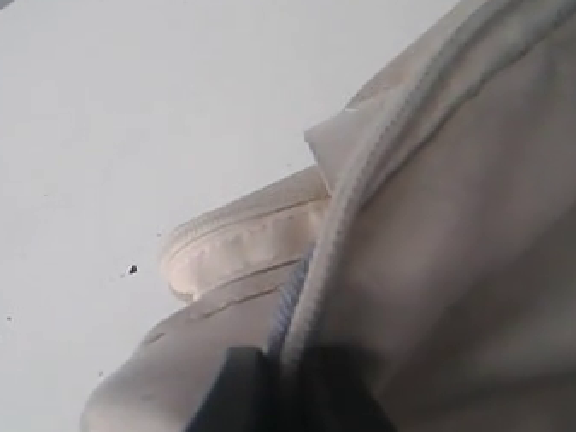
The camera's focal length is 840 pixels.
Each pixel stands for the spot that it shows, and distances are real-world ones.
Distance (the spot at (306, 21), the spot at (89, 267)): 18.0 centimeters
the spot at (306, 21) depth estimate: 46.7 centimeters
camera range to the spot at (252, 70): 46.6 centimeters
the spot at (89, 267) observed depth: 44.7 centimeters
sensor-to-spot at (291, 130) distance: 43.8 centimeters
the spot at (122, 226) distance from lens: 45.1 centimeters
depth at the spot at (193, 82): 47.8 centimeters
